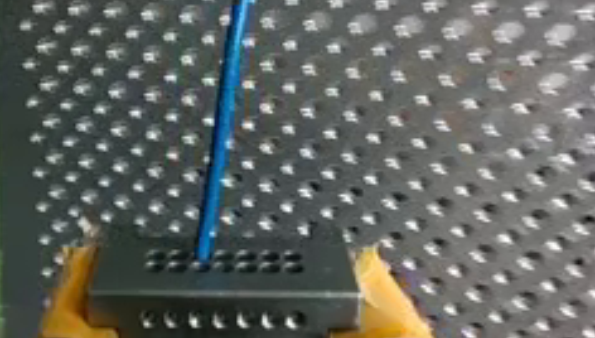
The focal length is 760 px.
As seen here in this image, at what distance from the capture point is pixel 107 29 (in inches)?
14.53

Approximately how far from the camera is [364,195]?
0.37 metres

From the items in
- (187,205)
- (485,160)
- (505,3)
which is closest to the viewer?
(505,3)

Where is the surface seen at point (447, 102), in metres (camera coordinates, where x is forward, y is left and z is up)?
(0.344, -0.065, 0.029)

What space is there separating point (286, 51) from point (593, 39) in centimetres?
12.7

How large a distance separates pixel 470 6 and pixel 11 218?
26.9 cm

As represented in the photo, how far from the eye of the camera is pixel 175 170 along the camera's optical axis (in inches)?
15.15

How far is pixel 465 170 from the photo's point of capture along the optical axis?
1.154 feet

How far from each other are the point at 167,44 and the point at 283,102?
64 millimetres

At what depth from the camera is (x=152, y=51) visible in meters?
0.37

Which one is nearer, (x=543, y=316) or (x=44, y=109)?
(x=543, y=316)

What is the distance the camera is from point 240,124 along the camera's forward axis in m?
0.37

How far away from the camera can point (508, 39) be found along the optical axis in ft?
1.08

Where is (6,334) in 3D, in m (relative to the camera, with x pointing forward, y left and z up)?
(0.446, 0.176, -0.100)

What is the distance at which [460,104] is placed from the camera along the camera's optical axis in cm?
34.3

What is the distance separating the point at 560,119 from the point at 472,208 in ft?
0.18

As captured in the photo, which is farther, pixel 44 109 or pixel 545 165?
pixel 44 109
